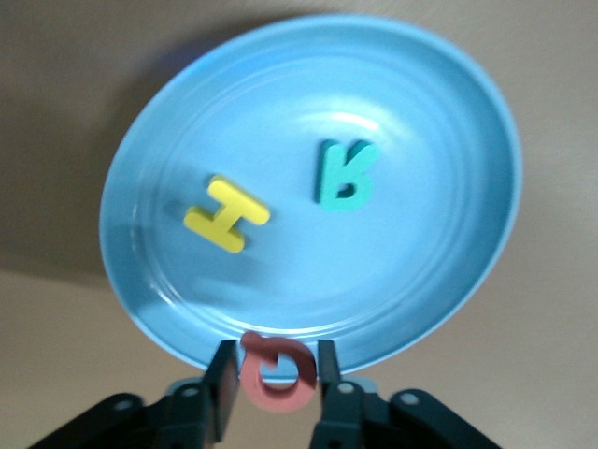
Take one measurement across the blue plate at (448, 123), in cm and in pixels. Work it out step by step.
Actual size ≈ 18.4 cm
Edges: (104, 187), (518, 198)
Size in the image = √((518 - 104)² + (198 - 187)²) = 414 px
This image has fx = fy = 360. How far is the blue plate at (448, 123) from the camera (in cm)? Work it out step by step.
Depth = focal length · actual size / size in the image = 360 · 18.4 / 414 = 16.0 cm
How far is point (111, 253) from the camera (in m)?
0.15
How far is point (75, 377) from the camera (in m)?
0.22
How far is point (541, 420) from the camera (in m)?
0.37
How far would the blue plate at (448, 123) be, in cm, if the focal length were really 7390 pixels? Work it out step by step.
Depth = focal length · actual size / size in the image = 7390 · 18.4 / 414 = 328.4 cm
